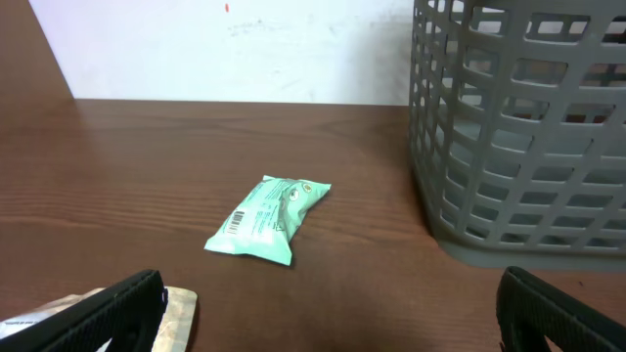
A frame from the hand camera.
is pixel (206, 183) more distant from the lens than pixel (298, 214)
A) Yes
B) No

A) Yes

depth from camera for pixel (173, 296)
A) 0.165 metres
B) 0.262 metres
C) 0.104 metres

B) 0.262 metres

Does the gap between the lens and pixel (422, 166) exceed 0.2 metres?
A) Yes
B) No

A) Yes

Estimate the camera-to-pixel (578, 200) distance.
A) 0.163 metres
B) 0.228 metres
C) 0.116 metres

B) 0.228 metres

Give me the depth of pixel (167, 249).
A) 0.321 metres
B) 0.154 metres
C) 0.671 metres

A) 0.321 metres

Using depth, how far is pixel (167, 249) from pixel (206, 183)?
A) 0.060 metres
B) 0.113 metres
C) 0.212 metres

B) 0.113 metres

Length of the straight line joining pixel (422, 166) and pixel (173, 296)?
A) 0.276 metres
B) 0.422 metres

A) 0.276 metres

